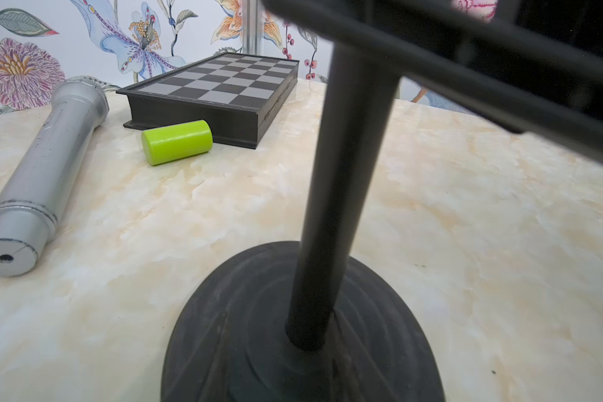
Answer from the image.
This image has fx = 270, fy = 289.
Q: As the camera sees it, are both 'the gripper isn't right of the green cylinder @ (182,140)' and 'the green cylinder @ (182,140) isn't left of the gripper' true?
Options: no | yes
A: no
Q: If the chessboard box @ (211,90) were knocked straight sideways toward the farther of the photo's left and right edges, which edge would it head for, left or right?
Options: right | left
A: right
Q: Should someone who says the green cylinder @ (182,140) appears left of the gripper in the wrist camera view be corrected?
Options: yes | no
A: no
